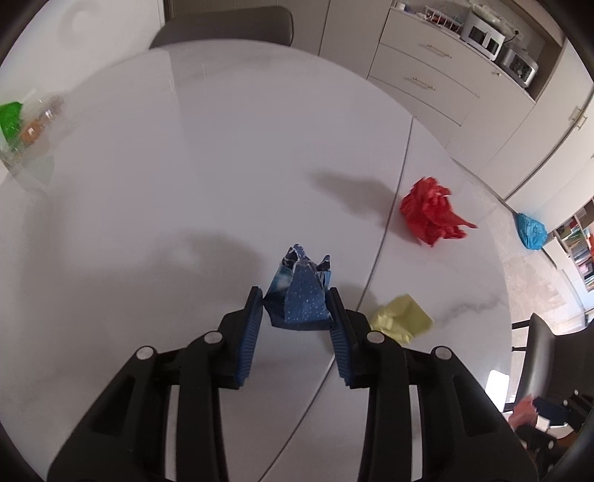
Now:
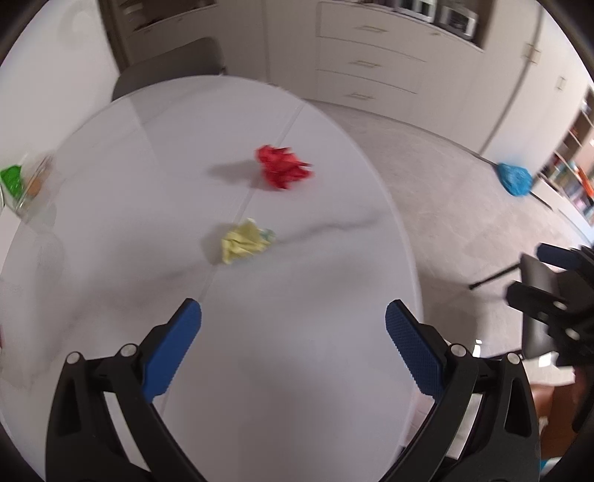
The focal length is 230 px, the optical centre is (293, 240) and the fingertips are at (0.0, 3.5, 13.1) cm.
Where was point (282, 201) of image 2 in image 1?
[424, 261]
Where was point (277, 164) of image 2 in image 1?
[440, 211]
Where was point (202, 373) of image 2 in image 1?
out of view
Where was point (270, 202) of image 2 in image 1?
[411, 259]
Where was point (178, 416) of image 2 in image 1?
out of view
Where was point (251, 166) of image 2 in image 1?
[376, 191]
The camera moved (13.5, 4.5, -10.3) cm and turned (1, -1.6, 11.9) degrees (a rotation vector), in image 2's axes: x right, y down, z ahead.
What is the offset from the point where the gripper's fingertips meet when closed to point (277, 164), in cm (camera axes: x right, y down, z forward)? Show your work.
Same point in image 1: (440, 211)
Lens distortion: too large to triangulate
Depth ≈ 25.4 cm
Right of the camera ≈ -1.8 cm
Down from the camera ≈ -8.8 cm
Offset = (right, down, depth) − fingertips = (-1.8, -8.8, 25.4) − (0.0, 3.5, 13.1) = (-1.8, -12.3, 12.3) cm
Between the fingers? no
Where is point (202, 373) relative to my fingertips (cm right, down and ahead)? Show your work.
Same point in image 1: out of view, so can't triangulate
Depth ≈ 18.4 cm
Right of the camera ≈ -8.9 cm
Down from the camera ≈ 13.0 cm
Offset = (right, down, depth) − fingertips = (-8.9, 13.0, 18.4) − (0.0, 3.5, 13.1) = (-8.9, 9.5, 5.3) cm
Between the fingers? no
